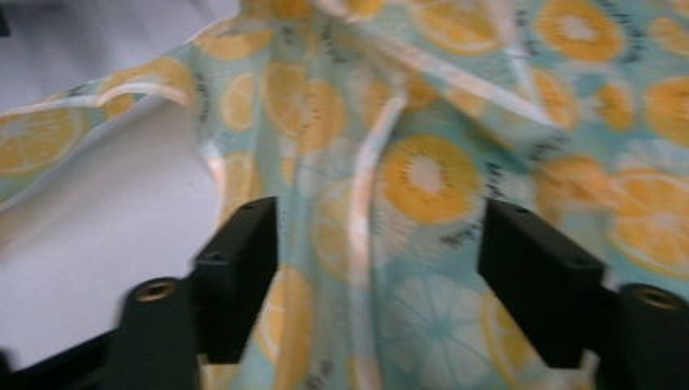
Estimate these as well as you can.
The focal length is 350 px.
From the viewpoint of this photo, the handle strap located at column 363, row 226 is 6.0 inches away.
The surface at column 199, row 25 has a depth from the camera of 9.4 inches.
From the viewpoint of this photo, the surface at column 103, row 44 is 9.3 inches away.
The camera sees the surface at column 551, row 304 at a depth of 2.8 inches.
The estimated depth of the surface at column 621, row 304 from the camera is 2.4 inches.
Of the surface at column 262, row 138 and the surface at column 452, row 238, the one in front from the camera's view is the surface at column 452, row 238.
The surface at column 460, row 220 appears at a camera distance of 6.0 inches.
